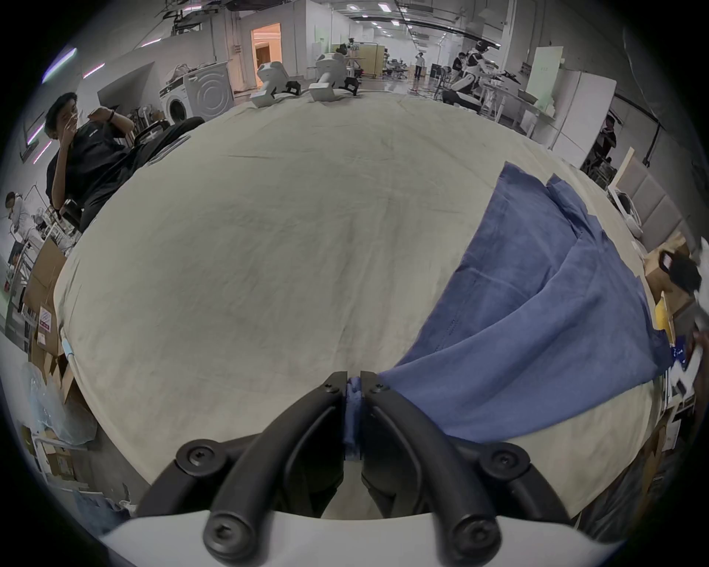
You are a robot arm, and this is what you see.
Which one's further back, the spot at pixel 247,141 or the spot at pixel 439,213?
the spot at pixel 247,141
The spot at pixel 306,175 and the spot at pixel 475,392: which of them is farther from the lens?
the spot at pixel 306,175
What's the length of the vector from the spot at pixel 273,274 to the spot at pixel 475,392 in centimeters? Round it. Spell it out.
sixteen centimetres
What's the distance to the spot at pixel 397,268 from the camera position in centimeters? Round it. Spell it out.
fifteen centimetres
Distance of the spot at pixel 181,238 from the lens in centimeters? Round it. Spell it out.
seventeen centimetres
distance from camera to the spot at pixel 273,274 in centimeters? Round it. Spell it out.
fifteen centimetres
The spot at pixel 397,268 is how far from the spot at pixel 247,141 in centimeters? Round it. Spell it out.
thirty-six centimetres
